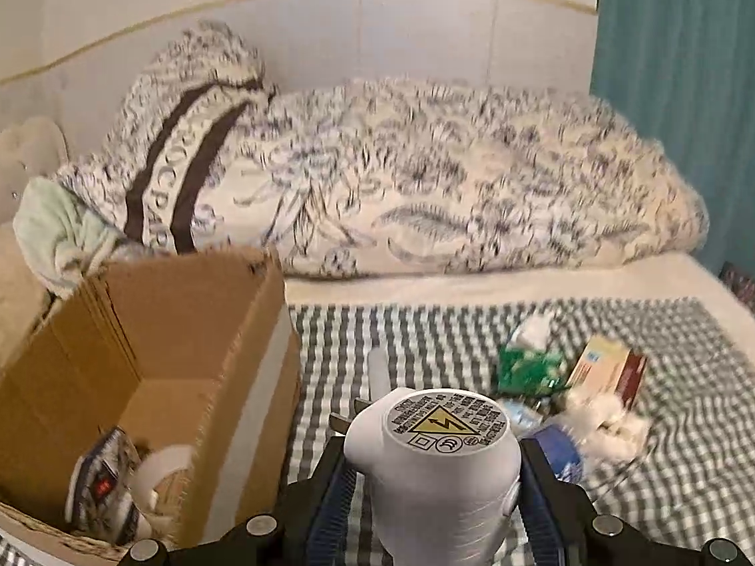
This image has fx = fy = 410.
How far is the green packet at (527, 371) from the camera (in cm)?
41.6
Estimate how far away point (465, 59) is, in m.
1.020
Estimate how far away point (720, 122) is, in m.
1.122
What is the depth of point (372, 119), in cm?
61.2
